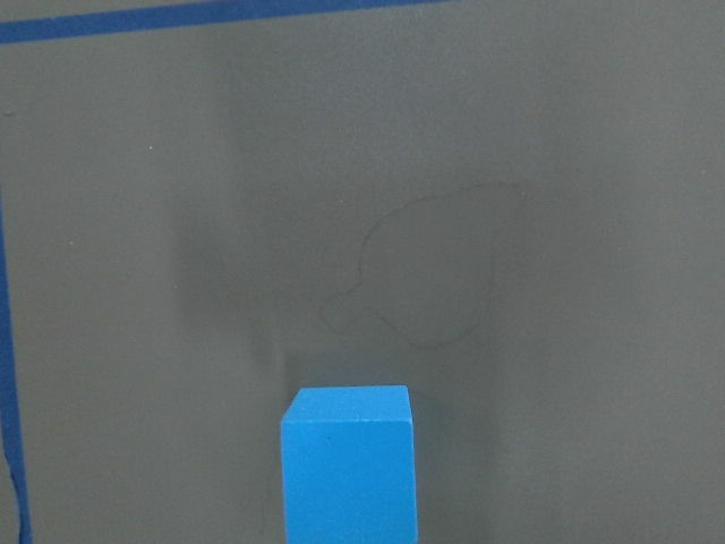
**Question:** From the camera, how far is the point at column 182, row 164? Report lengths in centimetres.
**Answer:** about 23.5 cm

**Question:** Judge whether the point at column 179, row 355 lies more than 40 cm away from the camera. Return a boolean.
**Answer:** false

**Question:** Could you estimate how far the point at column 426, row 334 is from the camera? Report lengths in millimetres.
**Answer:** about 237 mm

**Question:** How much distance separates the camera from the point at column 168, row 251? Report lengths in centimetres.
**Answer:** about 23.7 cm

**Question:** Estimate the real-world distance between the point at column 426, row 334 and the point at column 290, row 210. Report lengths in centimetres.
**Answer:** about 8.3 cm

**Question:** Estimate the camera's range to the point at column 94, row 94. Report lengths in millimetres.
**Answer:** about 235 mm

